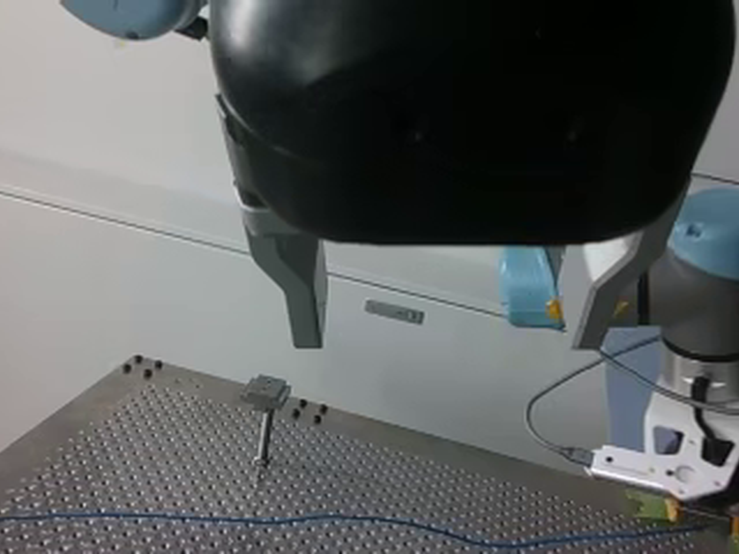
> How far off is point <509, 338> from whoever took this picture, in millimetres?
1338 millimetres
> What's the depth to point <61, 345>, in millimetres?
1594 millimetres
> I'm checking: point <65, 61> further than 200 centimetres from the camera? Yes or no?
No
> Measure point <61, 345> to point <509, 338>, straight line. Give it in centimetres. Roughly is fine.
99 centimetres
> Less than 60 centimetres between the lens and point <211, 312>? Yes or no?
No
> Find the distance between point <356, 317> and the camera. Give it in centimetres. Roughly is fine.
140 centimetres
